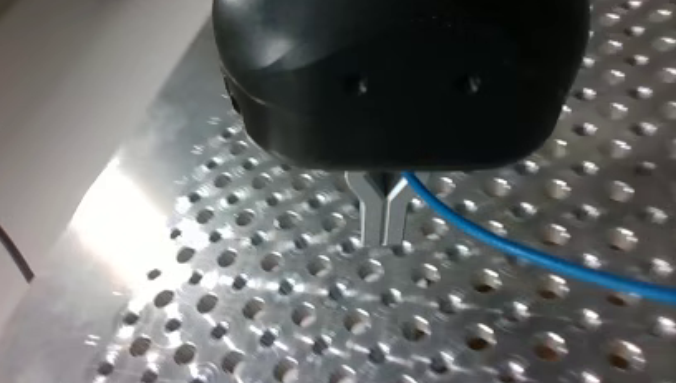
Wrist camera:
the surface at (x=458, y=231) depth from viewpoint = 181 mm
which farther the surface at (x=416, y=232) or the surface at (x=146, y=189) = the surface at (x=146, y=189)
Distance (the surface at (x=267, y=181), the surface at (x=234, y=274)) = 47 mm
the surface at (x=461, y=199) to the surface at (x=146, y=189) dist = 148 mm
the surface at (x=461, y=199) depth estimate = 190 mm
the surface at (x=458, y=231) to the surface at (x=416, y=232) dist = 15 mm
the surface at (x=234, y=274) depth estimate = 197 mm
